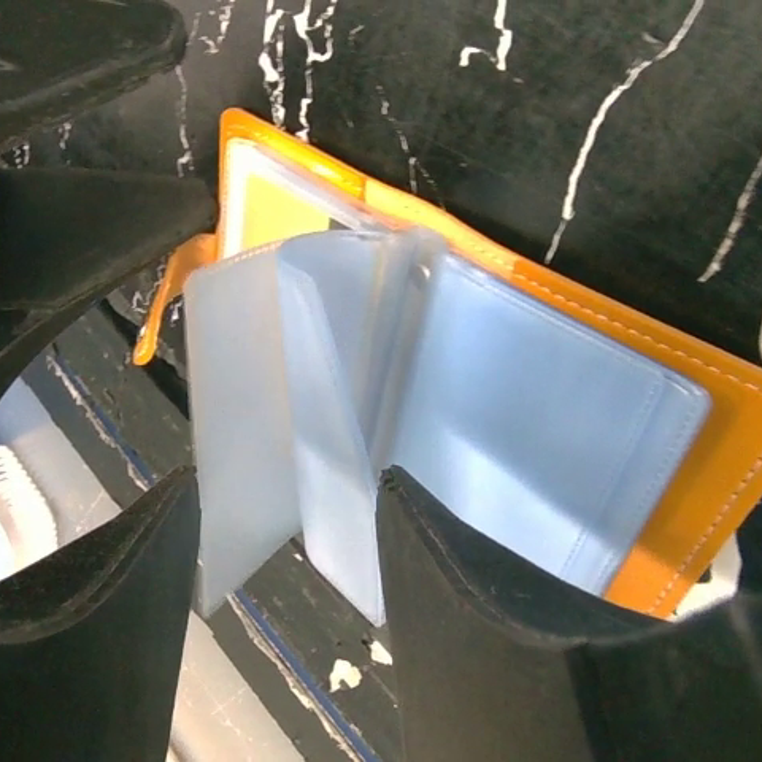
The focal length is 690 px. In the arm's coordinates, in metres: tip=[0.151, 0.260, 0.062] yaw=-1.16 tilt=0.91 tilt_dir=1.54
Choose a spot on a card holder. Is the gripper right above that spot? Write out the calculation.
Card holder: pixel (408, 365)
Spot straight below the gripper: (358, 437)
Offset right in the image ~ -0.003 m
Offset up in the image ~ 0.011 m
Image right, in the arm's axes = (cos(yaw), sin(yaw)) = (cos(-1.16), sin(-1.16)) = (0.399, -0.917)
Image up, in the arm's axes = (-sin(yaw), cos(yaw)) = (0.917, 0.399)
Move = offset right * image right + offset up * image up = -0.003 * (0.399, -0.917) + 0.011 * (0.917, 0.399) = (0.009, 0.007) m
Target = tip + move = (0.151, 0.260) + (0.009, 0.007) = (0.160, 0.267) m
Length of the move = sqrt(0.009**2 + 0.007**2) = 0.011 m
Lined up (within 0.02 m)? 0.011 < 0.02, so yes
